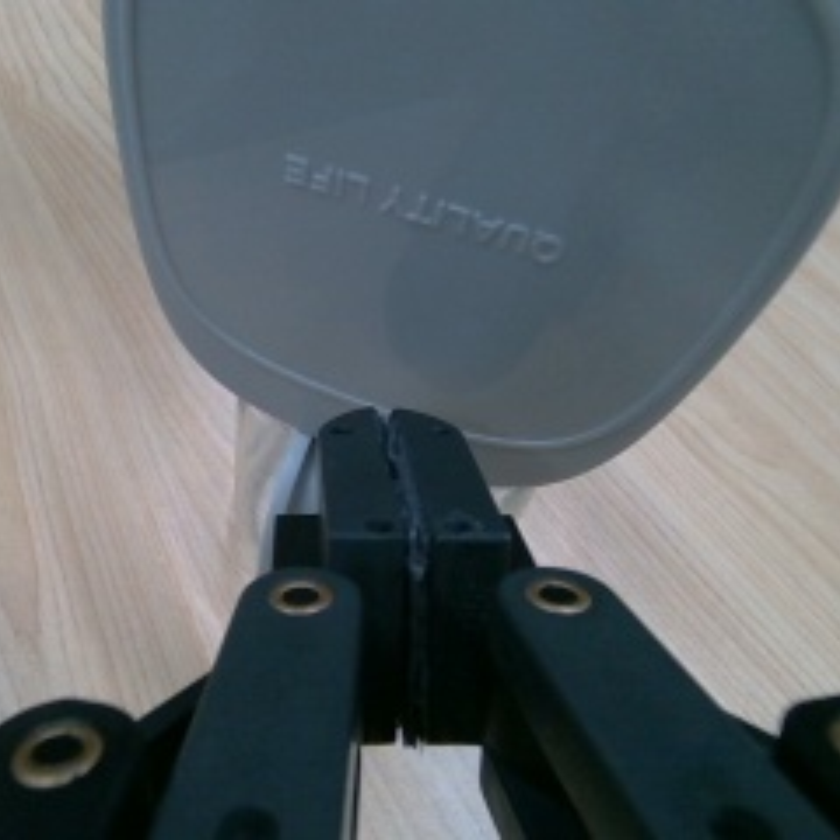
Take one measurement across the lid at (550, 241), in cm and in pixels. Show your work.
True size ≈ 7.9 cm
Opposite edges: (141, 241), (810, 241)
Size in pixels = 810 − 141 = 669 px
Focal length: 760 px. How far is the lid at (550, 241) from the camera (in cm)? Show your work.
Distance from the camera = focal length × true size ÷ size in pixels = 760 × 7.9 ÷ 669 = 9.0 cm
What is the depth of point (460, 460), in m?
0.092
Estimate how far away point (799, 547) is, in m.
0.237
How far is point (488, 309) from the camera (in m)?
0.104
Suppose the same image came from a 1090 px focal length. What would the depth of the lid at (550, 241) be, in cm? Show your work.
Distance from the camera = focal length × true size ÷ size in pixels = 1090 × 7.9 ÷ 669 = 12.9 cm
